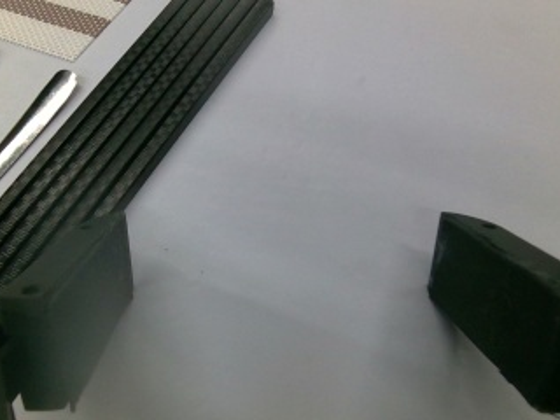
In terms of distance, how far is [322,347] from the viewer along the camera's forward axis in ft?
0.314

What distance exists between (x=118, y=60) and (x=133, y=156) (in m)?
0.043

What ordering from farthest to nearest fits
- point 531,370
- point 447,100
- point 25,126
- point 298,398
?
point 447,100, point 25,126, point 298,398, point 531,370

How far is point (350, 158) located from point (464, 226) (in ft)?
0.158

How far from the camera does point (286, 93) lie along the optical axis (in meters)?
0.134

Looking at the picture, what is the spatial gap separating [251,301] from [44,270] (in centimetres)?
5.2

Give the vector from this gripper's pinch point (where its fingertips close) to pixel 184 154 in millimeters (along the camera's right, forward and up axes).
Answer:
(-29, 7, 24)

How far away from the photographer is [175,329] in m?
0.094

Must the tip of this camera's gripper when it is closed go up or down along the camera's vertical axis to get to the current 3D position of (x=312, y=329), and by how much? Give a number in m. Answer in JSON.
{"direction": "down", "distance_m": 0.024}

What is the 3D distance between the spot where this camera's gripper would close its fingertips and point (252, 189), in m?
0.014

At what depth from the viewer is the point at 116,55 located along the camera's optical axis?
138 millimetres

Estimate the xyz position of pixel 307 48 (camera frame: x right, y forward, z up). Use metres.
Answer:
(0.010, 0.146, 0.062)

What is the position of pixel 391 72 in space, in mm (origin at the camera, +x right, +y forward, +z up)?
(40, 142, 50)

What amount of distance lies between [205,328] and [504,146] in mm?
110

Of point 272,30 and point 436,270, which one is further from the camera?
point 272,30

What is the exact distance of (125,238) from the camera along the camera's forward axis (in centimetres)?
8.5

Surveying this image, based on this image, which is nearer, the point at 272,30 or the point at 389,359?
the point at 389,359

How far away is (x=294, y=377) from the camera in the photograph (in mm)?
92

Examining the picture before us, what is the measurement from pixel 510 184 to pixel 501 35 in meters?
0.071

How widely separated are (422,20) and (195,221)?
0.407 ft

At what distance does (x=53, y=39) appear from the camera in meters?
0.141

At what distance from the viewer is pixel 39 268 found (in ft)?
0.199

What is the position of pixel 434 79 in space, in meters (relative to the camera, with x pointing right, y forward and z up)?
(0.055, 0.142, 0.047)

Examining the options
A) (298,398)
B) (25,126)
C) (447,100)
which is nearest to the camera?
(298,398)

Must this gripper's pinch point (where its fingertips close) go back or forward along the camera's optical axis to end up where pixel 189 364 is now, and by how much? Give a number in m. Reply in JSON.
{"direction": "back", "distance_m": 0.022}

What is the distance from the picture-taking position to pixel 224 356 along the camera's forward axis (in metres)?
0.093
